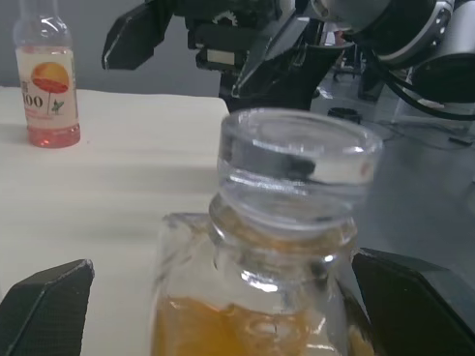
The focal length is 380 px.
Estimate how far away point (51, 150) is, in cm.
44.7
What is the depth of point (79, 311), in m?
0.089
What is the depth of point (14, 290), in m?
0.072
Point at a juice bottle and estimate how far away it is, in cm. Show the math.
Position in the image: (43, 38)
Opposite edges: (19, 76), (74, 70)
Apparent size = √((74 - 19)² + (76 - 70)²) = 55 px
Actual size ≈ 6.0 cm
Distance from the camera = focal length · actual size / apparent size = 380 · 6.0 / 55 = 41.5 cm
